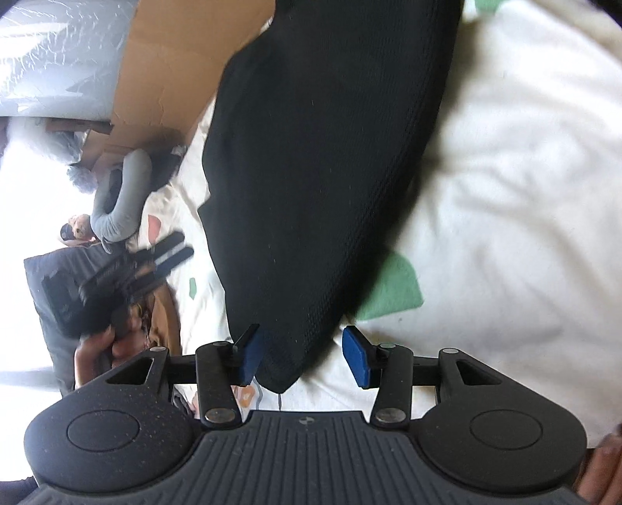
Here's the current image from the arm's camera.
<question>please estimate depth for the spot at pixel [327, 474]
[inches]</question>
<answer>Estimated at 1.6 in.</answer>
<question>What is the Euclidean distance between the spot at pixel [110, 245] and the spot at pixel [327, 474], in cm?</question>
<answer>88.8 cm or so.</answer>
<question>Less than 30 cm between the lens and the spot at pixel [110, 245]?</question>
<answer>No</answer>
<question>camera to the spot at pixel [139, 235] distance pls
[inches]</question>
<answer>That's 26.3 in.</answer>
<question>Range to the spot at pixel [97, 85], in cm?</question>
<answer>Looks like 43.1 cm.</answer>
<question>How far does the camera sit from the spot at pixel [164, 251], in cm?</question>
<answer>The depth is 28.1 cm.</answer>
